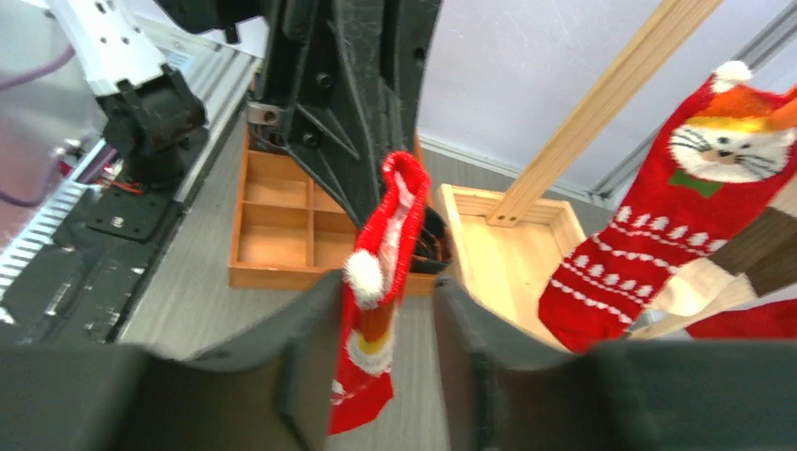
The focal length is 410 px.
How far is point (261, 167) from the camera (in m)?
0.54
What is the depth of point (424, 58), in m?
0.18
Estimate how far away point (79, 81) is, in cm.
56.3
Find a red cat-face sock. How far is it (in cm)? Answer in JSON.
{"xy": [721, 163], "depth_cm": 27.0}
